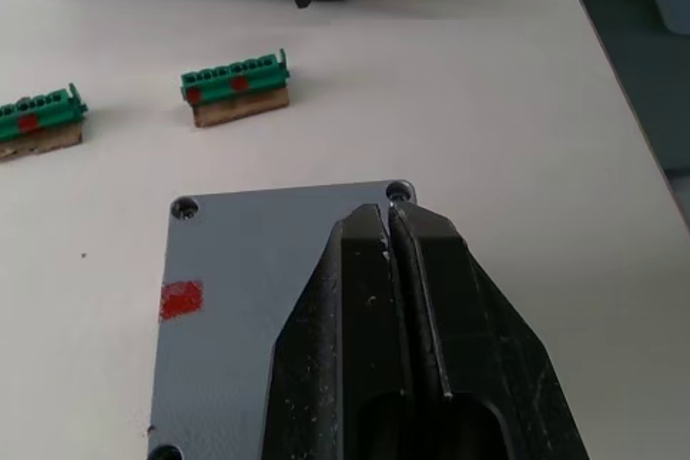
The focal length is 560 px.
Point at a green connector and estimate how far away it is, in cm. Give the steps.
Pixel: (208, 86)
Opposite edges: (183, 93), (285, 67)
Size in pixels = √((285 - 183)² + (93 - 67)²) = 105 px
True size ≈ 4.7 cm
Depth = focal length · true size / size in pixels = 560 · 4.7 / 105 = 25.1 cm
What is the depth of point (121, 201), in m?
0.233
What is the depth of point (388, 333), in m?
0.063
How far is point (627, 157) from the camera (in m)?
0.243
